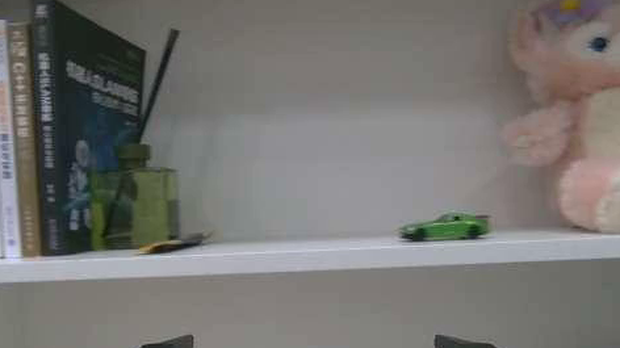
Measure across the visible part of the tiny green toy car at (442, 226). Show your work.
Physical span ~ 8.2 cm
Edge pixels: (399, 228), (488, 224)
Span in pixels = sqrt((488 - 399)**2 + (228 - 224)**2) = 89 px
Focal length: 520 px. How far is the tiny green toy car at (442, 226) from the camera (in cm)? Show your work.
Depth = focal length * physical span / span in pixels = 520 * 8.2 / 89 = 47.9 cm
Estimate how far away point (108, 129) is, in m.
0.610
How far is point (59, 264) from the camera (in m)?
0.458
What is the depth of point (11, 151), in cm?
51.1
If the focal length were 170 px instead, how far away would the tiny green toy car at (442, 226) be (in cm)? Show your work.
Depth = focal length * physical span / span in pixels = 170 * 8.2 / 89 = 15.7 cm
